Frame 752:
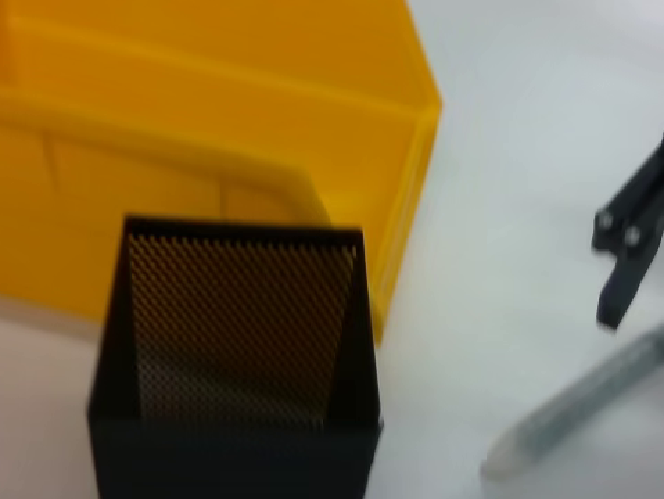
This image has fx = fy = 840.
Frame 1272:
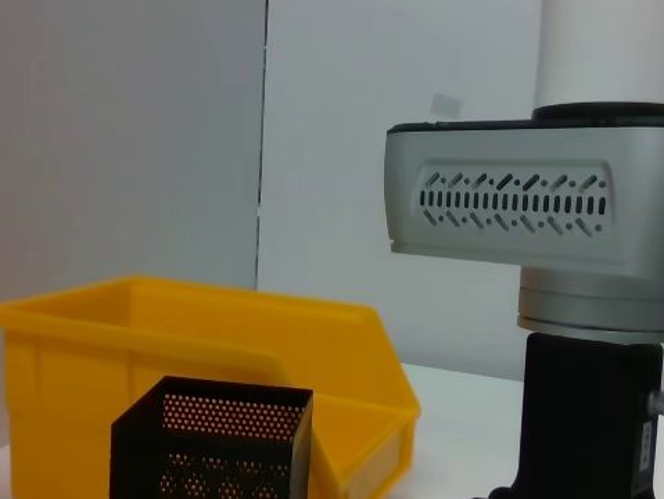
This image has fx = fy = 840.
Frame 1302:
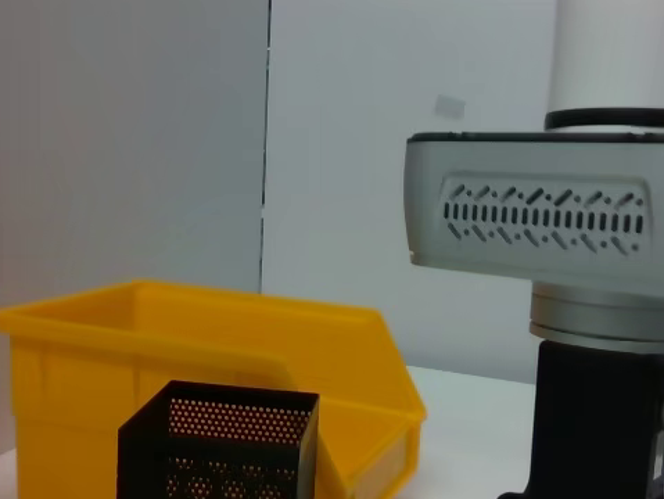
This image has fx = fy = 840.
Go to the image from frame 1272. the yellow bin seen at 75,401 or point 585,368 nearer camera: point 585,368
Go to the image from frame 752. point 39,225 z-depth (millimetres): 312
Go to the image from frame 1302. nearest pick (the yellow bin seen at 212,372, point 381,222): yellow bin seen at 212,372
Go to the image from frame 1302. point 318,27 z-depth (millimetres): 900
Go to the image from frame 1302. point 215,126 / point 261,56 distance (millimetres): 126
